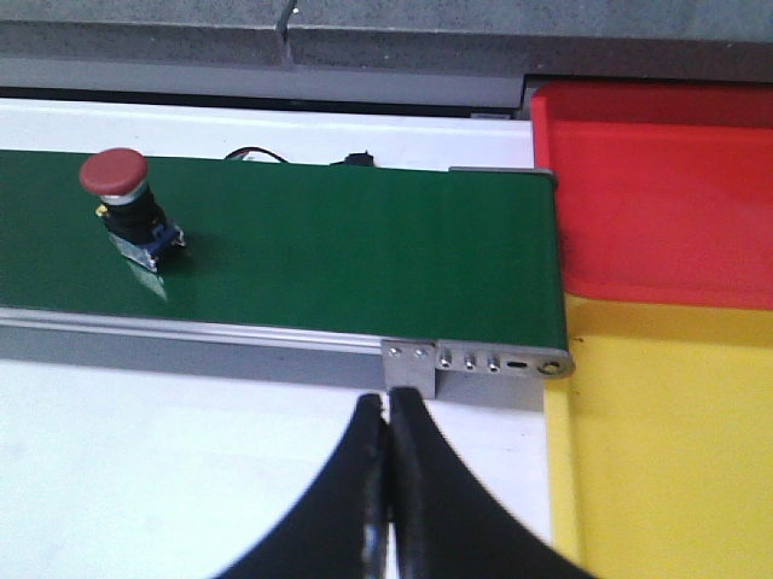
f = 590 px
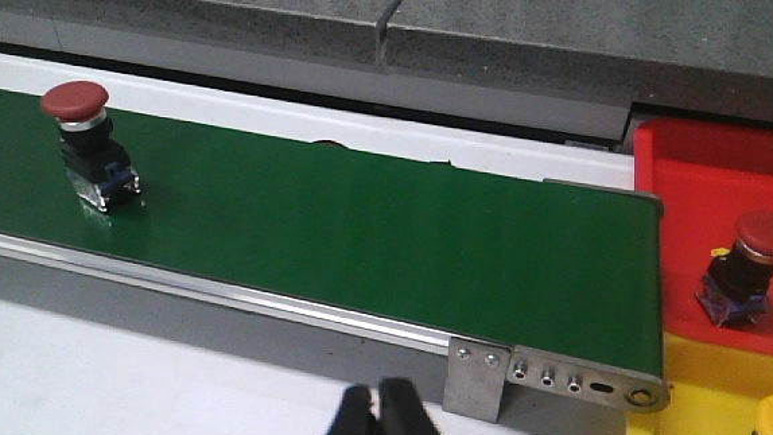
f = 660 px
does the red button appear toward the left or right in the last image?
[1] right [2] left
[2]

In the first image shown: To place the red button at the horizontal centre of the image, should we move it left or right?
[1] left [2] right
[2]

